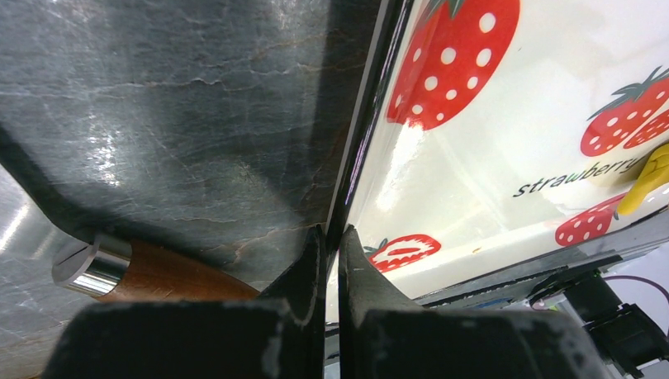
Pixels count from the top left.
[request] For this image, determine the depth of pixel 159,139. Roughly is fine.
[reply] 9 cm
[request] distance camera pixel 285,286
Roughly is fine.
[reply] 9 cm
[request] For my depth test, please say which of pixel 137,66 and pixel 241,212 is the farther object.
[reply] pixel 241,212
[request] Work out how far pixel 643,344 is from the camera's viewpoint. Roughly is fine.
[reply] 48 cm
[request] Depth check: which is nearer the camera, pixel 33,360 or pixel 291,56?
[reply] pixel 291,56
[request] Distance of pixel 33,360 relative to pixel 643,344? Roughly is fine.
[reply] 66 cm
